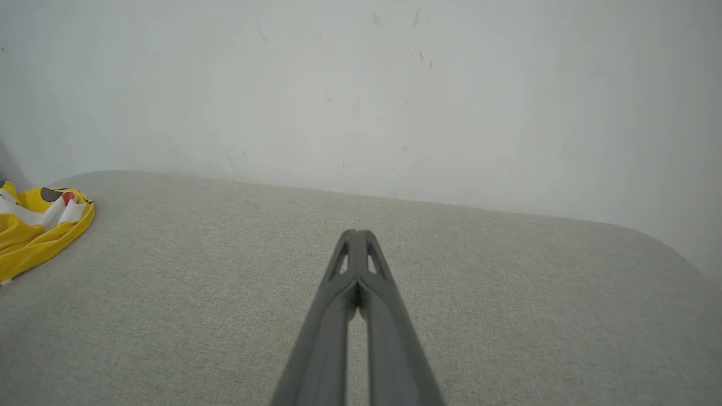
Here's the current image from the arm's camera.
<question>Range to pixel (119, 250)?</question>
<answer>315 millimetres</answer>
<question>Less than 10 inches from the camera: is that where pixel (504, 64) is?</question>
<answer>no</answer>
